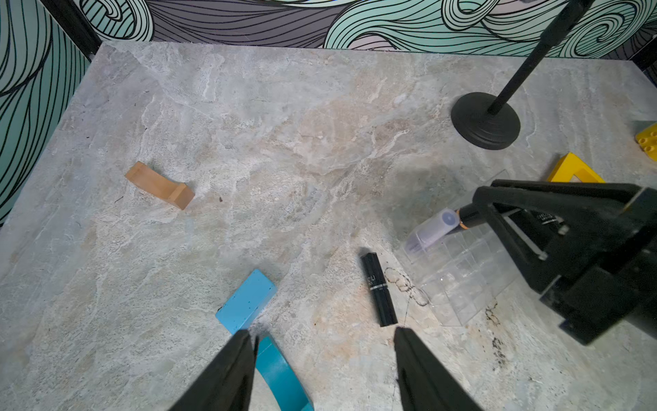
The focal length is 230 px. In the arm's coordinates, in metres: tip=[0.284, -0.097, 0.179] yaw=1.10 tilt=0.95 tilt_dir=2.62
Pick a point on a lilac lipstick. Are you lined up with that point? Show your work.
Lilac lipstick: pixel (432, 231)
Where the gripper would land, going straight down: (312, 339)
Offset right in the image ≈ 0.121 m
Offset up in the image ≈ 0.093 m
Image right, in the arm's axes = (cos(yaw), sin(yaw)) = (cos(1.10), sin(1.10)) = (0.454, 0.891)
Image up, in the arm's axes = (-sin(yaw), cos(yaw)) = (-0.891, 0.454)
Move = offset right × image right + offset up × image up = 0.121 × (0.454, 0.891) + 0.093 × (-0.891, 0.454) = (-0.028, 0.150) m
Goal = tip + move = (0.284, -0.097) + (-0.028, 0.150) = (0.256, 0.053) m
Length of the move = √((-0.028)² + 0.150²) = 0.153 m
Lined up (within 0.02 m)? 0.153 ≥ 0.02, so no
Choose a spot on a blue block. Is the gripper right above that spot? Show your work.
Blue block: pixel (247, 303)
Where the gripper would land, going straight down: (312, 339)
Offset right in the image ≈ -0.068 m
Offset up in the image ≈ 0.029 m
Image right, in the arm's axes = (cos(yaw), sin(yaw)) = (cos(1.10), sin(1.10)) = (0.454, 0.891)
Image up, in the arm's axes = (-sin(yaw), cos(yaw)) = (-0.891, 0.454)
Move = offset right × image right + offset up × image up = -0.068 × (0.454, 0.891) + 0.029 × (-0.891, 0.454) = (-0.057, -0.047) m
Goal = tip + move = (0.284, -0.097) + (-0.057, -0.047) = (0.227, -0.144) m
Length of the move = √((-0.057)² + (-0.047)²) = 0.074 m
Lined up (within 0.02 m)? 0.074 ≥ 0.02, so no
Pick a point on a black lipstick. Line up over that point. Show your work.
Black lipstick: pixel (467, 217)
Where the gripper would land, going straight down: (312, 339)
Offset right in the image ≈ 0.143 m
Offset up in the image ≈ 0.096 m
Image right, in the arm's axes = (cos(yaw), sin(yaw)) = (cos(1.10), sin(1.10)) = (0.454, 0.891)
Image up, in the arm's axes = (-sin(yaw), cos(yaw)) = (-0.891, 0.454)
Move = offset right × image right + offset up × image up = 0.143 × (0.454, 0.891) + 0.096 × (-0.891, 0.454) = (-0.021, 0.171) m
Goal = tip + move = (0.284, -0.097) + (-0.021, 0.171) = (0.263, 0.074) m
Length of the move = √((-0.021)² + 0.171²) = 0.172 m
Already lined up (within 0.02 m)? 0.172 ≥ 0.02, so no
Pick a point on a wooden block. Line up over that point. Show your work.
Wooden block: pixel (160, 184)
Where the gripper would land, going straight down: (312, 339)
Offset right in the image ≈ -0.204 m
Offset up in the image ≈ 0.167 m
Image right, in the arm's axes = (cos(yaw), sin(yaw)) = (cos(1.10), sin(1.10)) = (0.454, 0.891)
Image up, in the arm's axes = (-sin(yaw), cos(yaw)) = (-0.891, 0.454)
Move = offset right × image right + offset up × image up = -0.204 × (0.454, 0.891) + 0.167 × (-0.891, 0.454) = (-0.241, -0.106) m
Goal = tip + move = (0.284, -0.097) + (-0.241, -0.106) = (0.043, -0.203) m
Length of the move = √((-0.241)² + (-0.106)²) = 0.263 m
Already lined up (within 0.02 m)? 0.263 ≥ 0.02, so no
